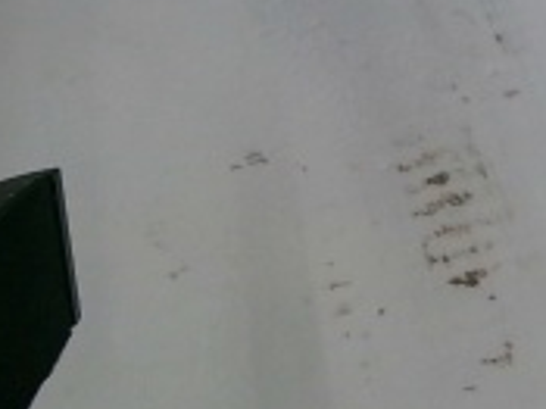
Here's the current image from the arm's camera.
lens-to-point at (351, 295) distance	0.277 m.
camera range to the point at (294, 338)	0.270 m.
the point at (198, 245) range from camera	0.282 m.
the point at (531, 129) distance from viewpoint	0.307 m.
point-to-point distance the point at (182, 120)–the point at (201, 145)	0.015 m.
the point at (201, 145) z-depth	0.298 m.
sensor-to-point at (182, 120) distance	0.302 m.
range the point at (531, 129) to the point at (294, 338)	0.147 m.
